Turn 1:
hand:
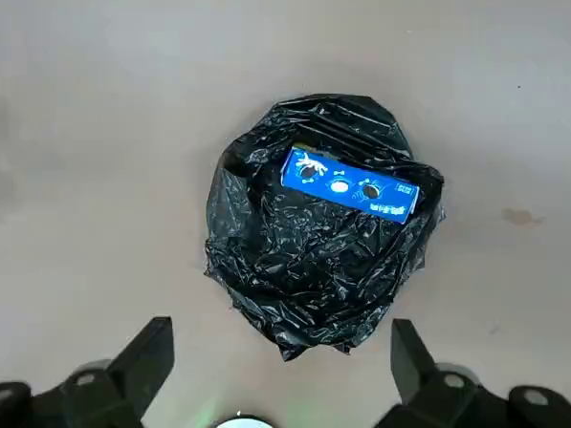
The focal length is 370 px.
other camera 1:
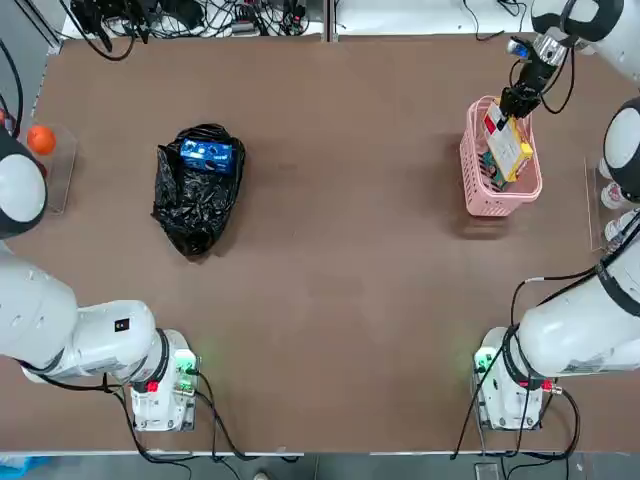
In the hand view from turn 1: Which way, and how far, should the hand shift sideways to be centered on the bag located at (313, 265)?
1.6 centimeters right.

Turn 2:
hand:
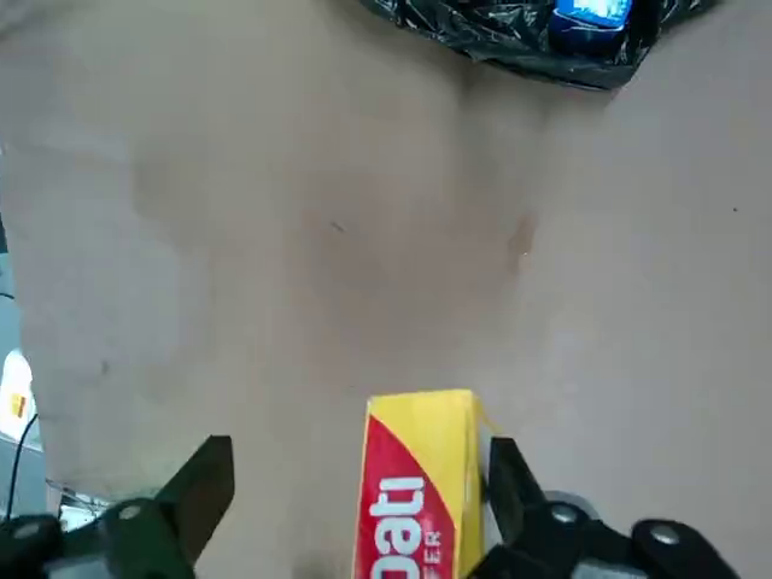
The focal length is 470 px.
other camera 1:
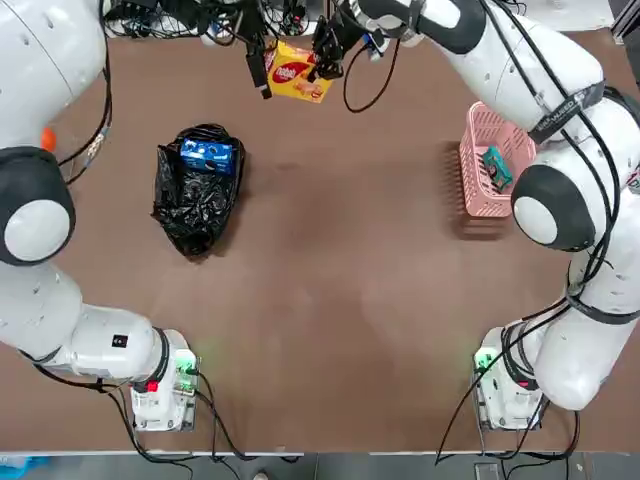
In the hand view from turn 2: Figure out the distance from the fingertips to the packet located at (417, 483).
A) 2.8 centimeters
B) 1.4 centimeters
A) 2.8 centimeters

